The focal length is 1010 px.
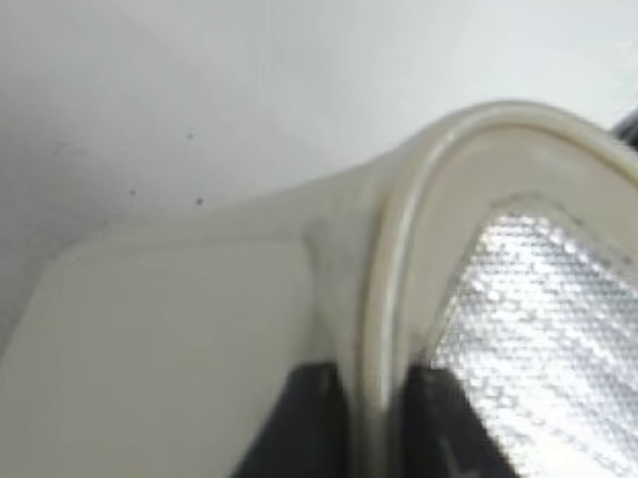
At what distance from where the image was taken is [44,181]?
245 mm

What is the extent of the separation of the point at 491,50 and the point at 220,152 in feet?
0.32

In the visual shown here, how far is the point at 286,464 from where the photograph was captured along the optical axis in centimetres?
9.5

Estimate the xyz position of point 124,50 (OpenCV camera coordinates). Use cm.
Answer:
(-5.0, -4.8, 25.7)

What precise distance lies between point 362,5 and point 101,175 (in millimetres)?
94

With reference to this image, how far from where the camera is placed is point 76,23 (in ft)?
0.83

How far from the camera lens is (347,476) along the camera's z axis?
0.10 meters

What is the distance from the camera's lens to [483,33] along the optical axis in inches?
12.24

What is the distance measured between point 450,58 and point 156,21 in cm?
9.2

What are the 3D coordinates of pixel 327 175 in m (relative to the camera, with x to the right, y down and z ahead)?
(0.002, -0.018, 0.280)

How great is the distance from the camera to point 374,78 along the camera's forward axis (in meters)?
0.29

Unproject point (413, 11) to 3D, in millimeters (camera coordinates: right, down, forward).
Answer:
(28, -69, 300)

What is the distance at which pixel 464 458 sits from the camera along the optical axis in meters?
0.10

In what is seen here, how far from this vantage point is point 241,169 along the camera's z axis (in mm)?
269

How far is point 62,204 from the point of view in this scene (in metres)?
0.25
